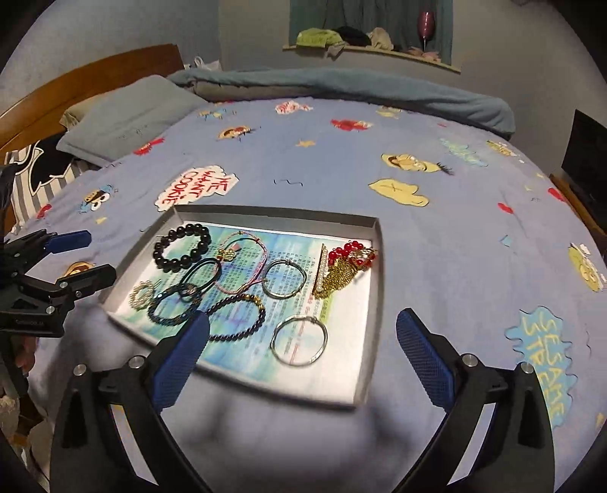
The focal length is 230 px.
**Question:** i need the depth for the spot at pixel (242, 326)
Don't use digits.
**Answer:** eight inches

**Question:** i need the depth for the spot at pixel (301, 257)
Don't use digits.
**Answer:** ten inches

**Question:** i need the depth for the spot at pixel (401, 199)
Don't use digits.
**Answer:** thirteen inches

